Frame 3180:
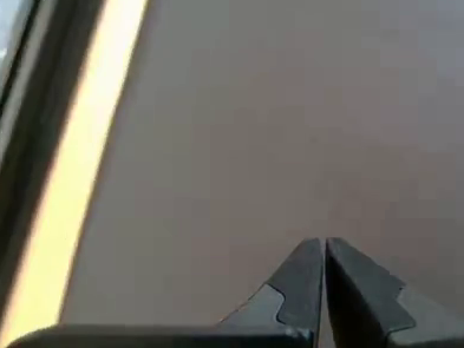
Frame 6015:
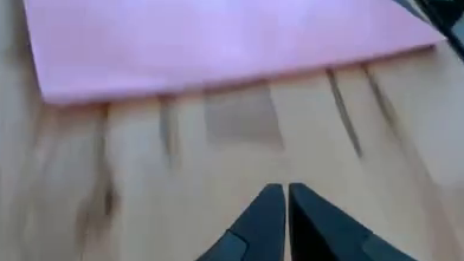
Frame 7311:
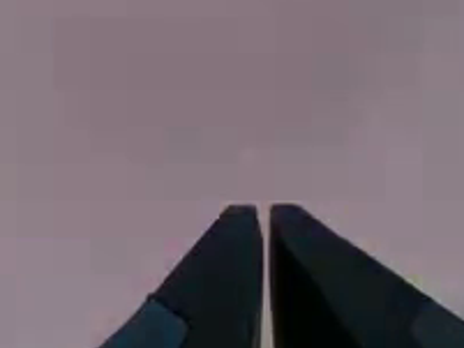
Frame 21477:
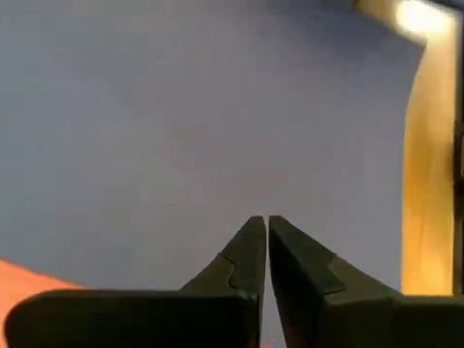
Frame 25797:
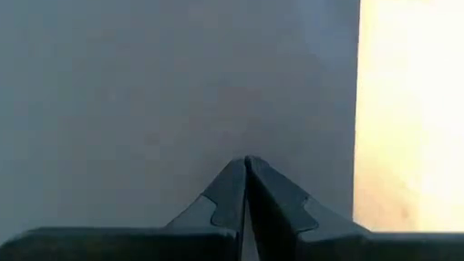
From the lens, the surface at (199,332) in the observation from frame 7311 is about 6.7 cm away.
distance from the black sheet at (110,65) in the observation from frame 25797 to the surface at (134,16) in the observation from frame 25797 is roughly 2.0 cm
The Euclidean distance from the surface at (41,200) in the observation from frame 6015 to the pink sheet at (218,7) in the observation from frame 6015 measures 19.2 cm.
